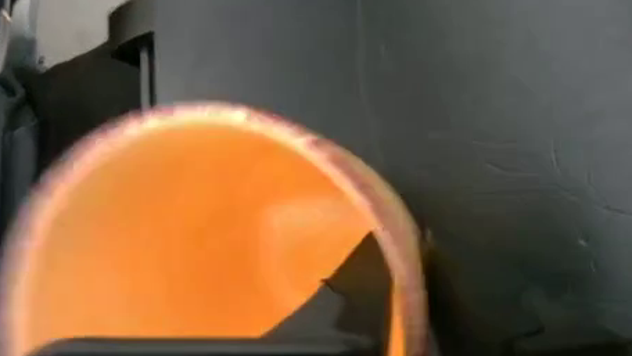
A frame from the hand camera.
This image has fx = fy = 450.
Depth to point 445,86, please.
Somewhere near 7.0 inches.

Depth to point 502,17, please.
Somewhere near 6.6 inches.

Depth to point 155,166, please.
Somewhere near 4.5 inches.

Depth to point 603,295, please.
Somewhere near 5.7 inches.

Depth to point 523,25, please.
Somewhere near 6.5 inches.

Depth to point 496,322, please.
Somewhere near 2.4 inches.

